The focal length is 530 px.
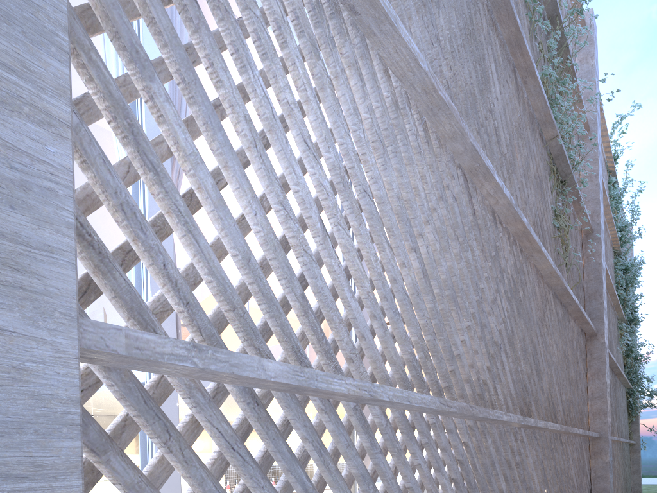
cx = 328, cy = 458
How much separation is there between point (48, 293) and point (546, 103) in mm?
2945

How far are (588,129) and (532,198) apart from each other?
6.96 feet

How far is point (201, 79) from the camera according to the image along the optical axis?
159 inches

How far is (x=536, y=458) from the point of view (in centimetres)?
250

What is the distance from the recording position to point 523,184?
2462mm

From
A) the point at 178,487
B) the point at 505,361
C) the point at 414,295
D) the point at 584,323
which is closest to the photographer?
the point at 414,295

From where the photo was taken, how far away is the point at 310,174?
3.30 feet

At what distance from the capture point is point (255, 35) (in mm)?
870

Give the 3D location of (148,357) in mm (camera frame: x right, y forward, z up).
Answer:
(-188, 552, 106)

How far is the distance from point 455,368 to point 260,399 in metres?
0.86

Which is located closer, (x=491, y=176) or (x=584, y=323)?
(x=491, y=176)

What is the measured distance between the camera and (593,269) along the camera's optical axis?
4.06 m

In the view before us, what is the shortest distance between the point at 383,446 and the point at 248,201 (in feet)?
2.20

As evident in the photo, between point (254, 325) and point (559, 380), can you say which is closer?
point (254, 325)

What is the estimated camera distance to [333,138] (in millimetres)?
1156

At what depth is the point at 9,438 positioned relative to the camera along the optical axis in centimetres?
39

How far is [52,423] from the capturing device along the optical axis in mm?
413

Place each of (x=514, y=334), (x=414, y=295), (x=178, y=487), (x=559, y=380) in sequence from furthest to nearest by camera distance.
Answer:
(x=559, y=380) → (x=178, y=487) → (x=514, y=334) → (x=414, y=295)

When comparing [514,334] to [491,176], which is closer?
[491,176]

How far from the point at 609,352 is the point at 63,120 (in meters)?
5.29

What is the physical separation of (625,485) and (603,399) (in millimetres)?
3620

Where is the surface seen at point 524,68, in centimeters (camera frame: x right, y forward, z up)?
(86, 231, 171)

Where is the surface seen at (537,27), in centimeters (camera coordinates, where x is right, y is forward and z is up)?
(114, 288, 235)
